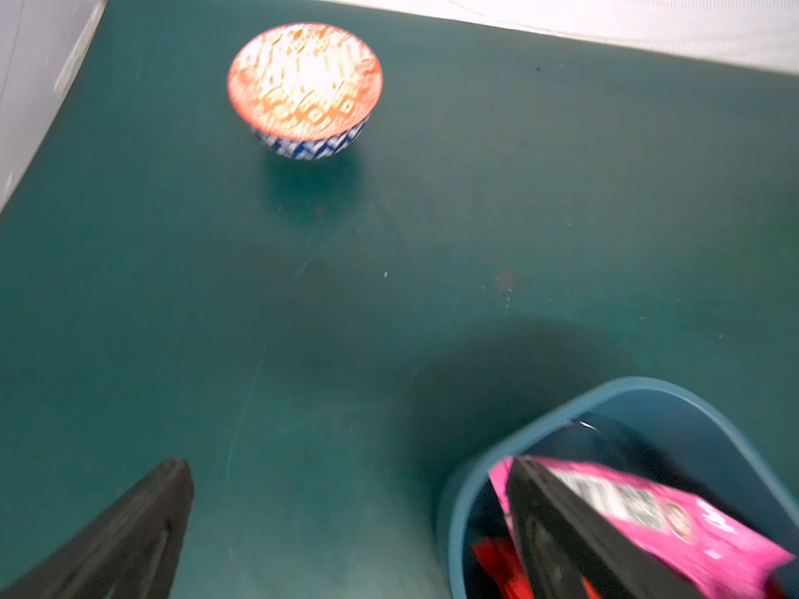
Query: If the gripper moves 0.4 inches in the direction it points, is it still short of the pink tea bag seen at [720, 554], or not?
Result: Yes.
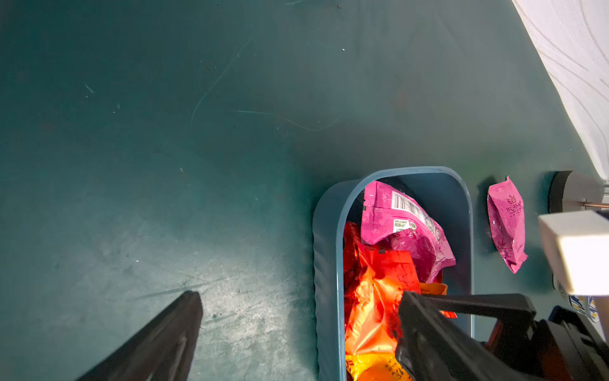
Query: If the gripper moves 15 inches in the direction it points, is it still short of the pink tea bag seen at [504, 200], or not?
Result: No.
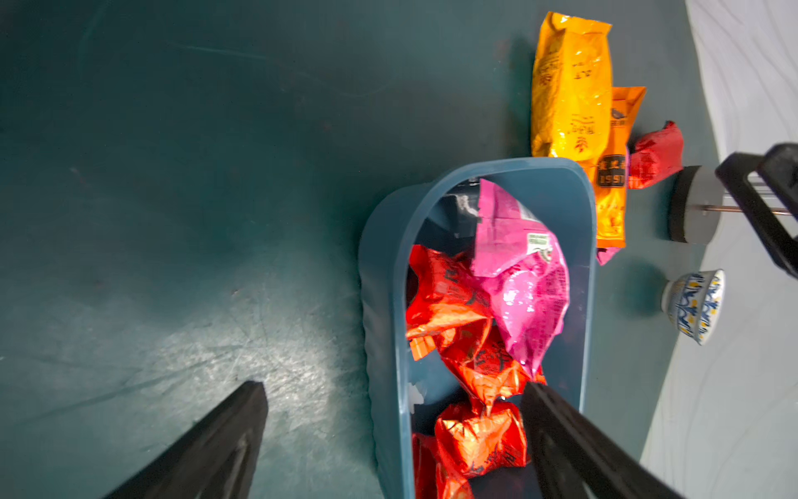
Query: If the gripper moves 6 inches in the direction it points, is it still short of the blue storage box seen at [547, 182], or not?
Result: No.
